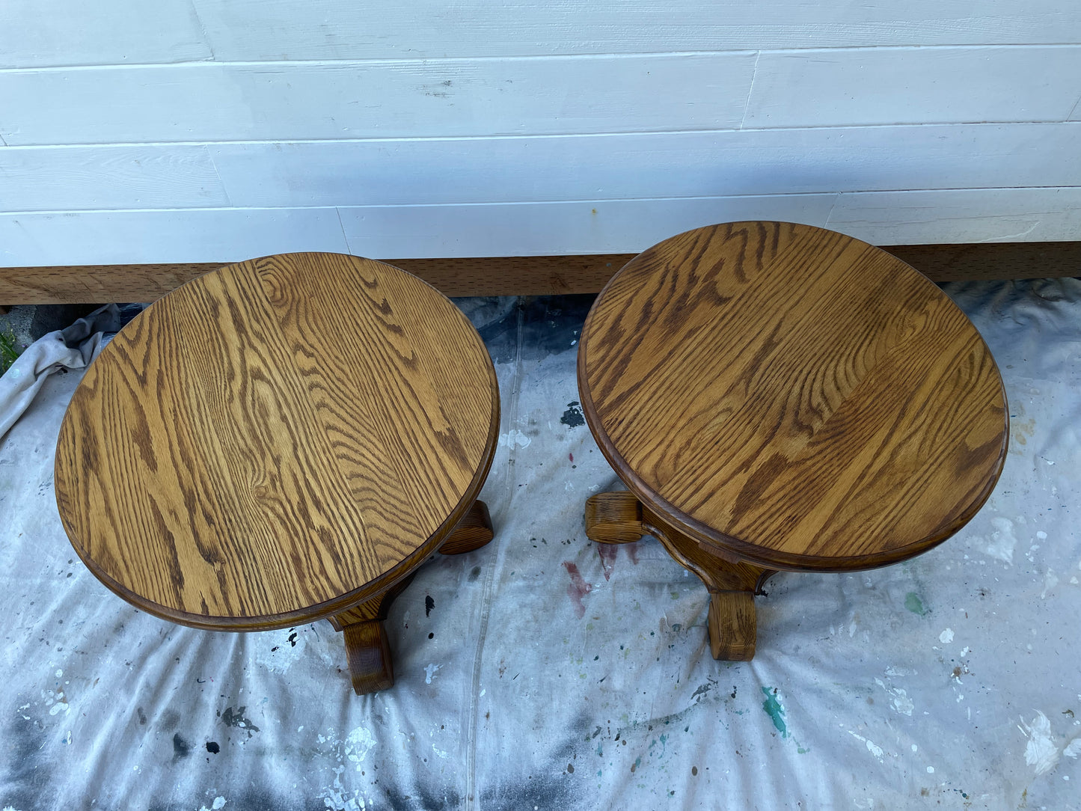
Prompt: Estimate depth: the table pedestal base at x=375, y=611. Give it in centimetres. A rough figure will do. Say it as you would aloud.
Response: one hundred thirty-one centimetres

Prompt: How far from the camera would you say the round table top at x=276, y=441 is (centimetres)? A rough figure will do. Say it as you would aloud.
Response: one hundred four centimetres

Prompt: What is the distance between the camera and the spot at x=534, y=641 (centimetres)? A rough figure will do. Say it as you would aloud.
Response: one hundred thirty-nine centimetres

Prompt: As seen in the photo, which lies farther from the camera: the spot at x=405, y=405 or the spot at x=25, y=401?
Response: the spot at x=25, y=401

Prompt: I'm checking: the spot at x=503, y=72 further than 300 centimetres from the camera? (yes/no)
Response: no

